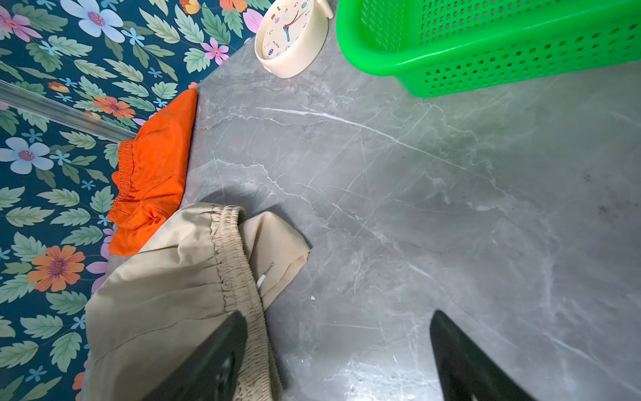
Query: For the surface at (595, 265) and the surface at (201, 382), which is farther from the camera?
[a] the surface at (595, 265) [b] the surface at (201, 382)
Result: a
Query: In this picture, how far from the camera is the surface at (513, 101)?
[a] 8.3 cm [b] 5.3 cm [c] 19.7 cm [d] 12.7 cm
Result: c
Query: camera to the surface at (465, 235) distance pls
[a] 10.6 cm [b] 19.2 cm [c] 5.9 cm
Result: b
